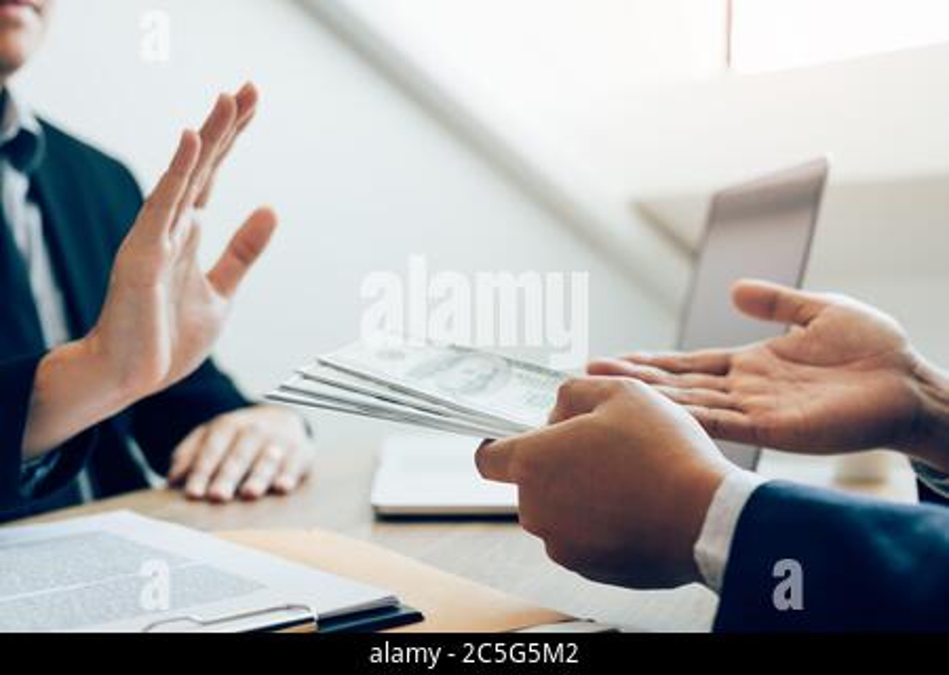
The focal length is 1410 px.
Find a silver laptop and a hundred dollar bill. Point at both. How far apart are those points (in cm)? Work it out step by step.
Silver laptop: at (756, 254), depth ~ 110.6 cm
Hundred dollar bill: at (391, 416), depth ~ 76.9 cm
Gap across the image ~ 28.8 cm
Depth gap = 110.6 - 76.9 = 33.7 cm
Straight-line distance = sqrt(gap across the image**2 + depth gap**2) = sqrt(28.8**2 + 33.7**2) = 44.3 cm
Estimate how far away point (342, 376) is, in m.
0.80
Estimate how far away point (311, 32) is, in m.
1.53
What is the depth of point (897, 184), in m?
1.39
